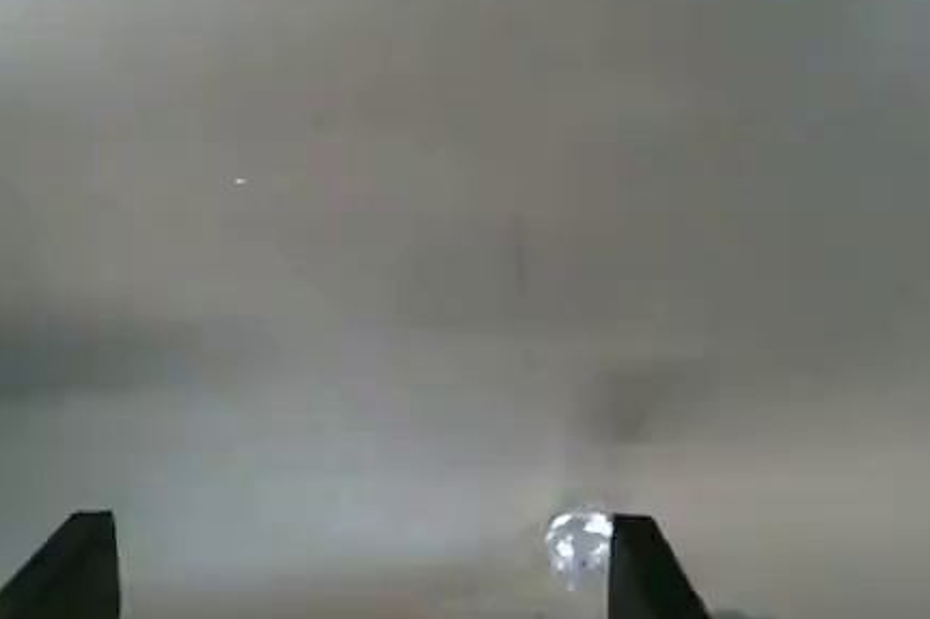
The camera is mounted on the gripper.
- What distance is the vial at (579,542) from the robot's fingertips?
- 22.2 centimeters.
